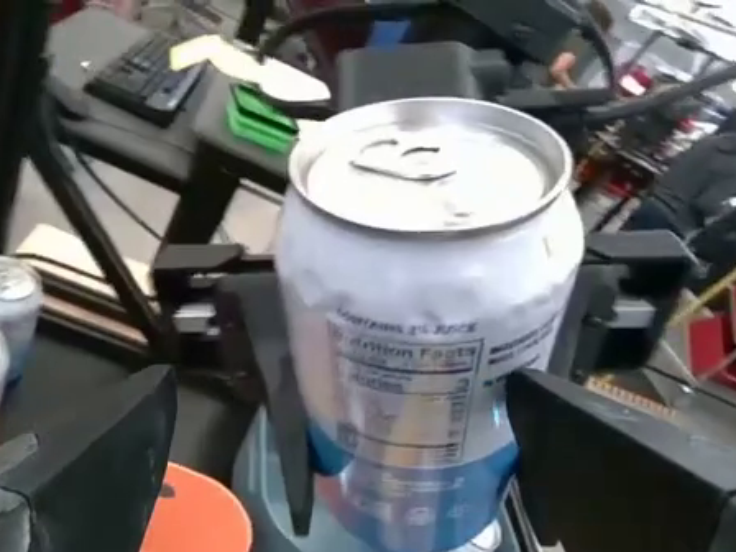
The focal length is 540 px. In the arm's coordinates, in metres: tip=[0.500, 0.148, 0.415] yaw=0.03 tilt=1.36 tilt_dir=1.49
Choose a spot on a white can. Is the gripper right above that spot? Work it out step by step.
White can: pixel (434, 240)
Spot straight below the gripper: (342, 389)
Error right in the image: about -0.002 m
Error up in the image: about 0.002 m
Image right, in the arm's axes = (cos(yaw), sin(yaw)) = (cos(0.03), sin(0.03)) = (1.000, 0.030)
Image up, in the arm's axes = (-sin(yaw), cos(yaw)) = (-0.030, 1.000)
Move = error right * image right + error up * image up = -0.002 * (1.000, 0.030) + 0.002 * (-0.030, 1.000) = (-0.002, 0.002) m
New position = tip + move = (0.500, 0.148) + (-0.002, 0.002) = (0.498, 0.150) m
Length of the move = sqrt((-0.002)^2 + 0.002^2) = 0.003 m
Lined up (within 0.02 m)? 0.003 < 0.02, so yes
